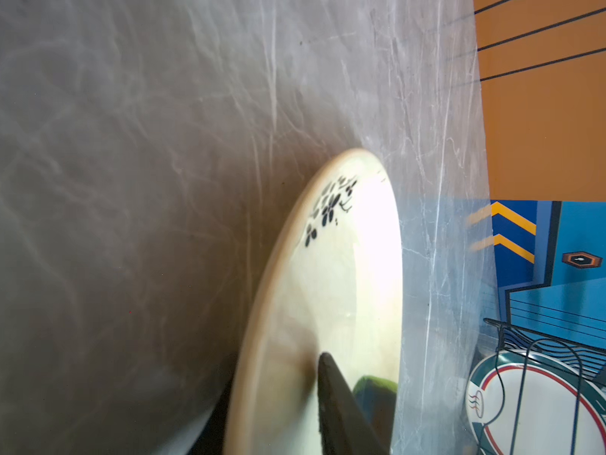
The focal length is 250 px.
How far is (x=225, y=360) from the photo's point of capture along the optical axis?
9.0cm

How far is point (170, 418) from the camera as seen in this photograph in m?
0.077

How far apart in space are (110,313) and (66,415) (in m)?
0.023

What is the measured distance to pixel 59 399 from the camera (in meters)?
0.057

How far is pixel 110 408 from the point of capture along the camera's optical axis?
0.065m

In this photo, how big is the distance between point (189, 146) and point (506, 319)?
2.886 feet

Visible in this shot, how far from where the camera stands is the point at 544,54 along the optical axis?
0.288 metres

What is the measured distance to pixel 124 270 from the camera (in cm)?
6.4

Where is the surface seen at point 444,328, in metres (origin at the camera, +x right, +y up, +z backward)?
(0.158, -0.106, -0.300)

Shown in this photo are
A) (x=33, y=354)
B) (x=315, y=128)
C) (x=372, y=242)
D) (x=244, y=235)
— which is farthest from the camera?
(x=372, y=242)

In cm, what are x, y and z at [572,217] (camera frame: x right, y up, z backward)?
(40.6, 1.4, -41.5)

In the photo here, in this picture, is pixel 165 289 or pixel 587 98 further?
pixel 587 98

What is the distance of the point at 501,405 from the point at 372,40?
0.505m

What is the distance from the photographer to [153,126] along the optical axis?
6.6cm

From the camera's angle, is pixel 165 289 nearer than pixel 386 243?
Yes

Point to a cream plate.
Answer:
[341,275]

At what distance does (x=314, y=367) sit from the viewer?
102 millimetres

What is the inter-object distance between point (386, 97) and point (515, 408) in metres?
0.491
